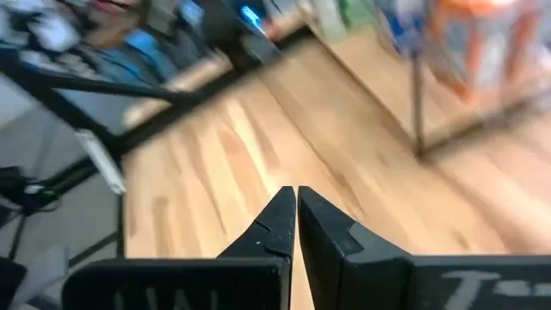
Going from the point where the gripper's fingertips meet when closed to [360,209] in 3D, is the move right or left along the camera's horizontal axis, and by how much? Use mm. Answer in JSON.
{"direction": "right", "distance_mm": 105}

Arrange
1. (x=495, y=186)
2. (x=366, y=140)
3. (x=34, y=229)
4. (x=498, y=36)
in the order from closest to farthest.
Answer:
(x=498, y=36), (x=495, y=186), (x=366, y=140), (x=34, y=229)

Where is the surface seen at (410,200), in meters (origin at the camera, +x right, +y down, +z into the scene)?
(0.174, 0.060, 0.358)

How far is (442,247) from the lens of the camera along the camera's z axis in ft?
1.033

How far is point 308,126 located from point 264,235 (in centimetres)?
44.2

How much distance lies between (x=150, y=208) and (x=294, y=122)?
31.6 cm

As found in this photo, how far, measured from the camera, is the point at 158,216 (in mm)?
508

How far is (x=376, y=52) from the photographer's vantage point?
48.0cm

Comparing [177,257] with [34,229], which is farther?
[34,229]

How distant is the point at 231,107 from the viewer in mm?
622

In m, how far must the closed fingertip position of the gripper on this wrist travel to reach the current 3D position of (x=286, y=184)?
0.337

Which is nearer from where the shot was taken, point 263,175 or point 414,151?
point 414,151

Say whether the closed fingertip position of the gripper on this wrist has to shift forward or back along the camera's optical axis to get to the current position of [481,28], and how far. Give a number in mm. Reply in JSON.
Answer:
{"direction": "forward", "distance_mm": 175}

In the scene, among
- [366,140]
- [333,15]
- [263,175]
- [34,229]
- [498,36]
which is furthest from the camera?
[34,229]

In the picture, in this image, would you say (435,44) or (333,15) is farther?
(333,15)

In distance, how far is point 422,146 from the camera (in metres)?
0.353

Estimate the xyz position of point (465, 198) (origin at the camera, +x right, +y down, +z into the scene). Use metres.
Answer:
(0.230, 0.054, 0.335)

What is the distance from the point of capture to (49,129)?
2.817m

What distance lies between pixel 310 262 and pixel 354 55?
0.480 meters

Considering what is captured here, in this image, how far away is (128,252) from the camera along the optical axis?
0.484m

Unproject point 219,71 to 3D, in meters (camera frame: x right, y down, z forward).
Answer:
(-0.132, -0.200, 0.692)

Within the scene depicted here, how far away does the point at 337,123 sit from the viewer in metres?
0.479

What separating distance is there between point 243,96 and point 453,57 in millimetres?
407

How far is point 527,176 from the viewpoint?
32.3cm

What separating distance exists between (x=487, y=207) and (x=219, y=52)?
0.551 meters

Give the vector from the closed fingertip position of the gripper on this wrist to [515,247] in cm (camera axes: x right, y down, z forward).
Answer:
(24.0, 8.0, 18.0)

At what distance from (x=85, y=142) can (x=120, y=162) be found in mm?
86
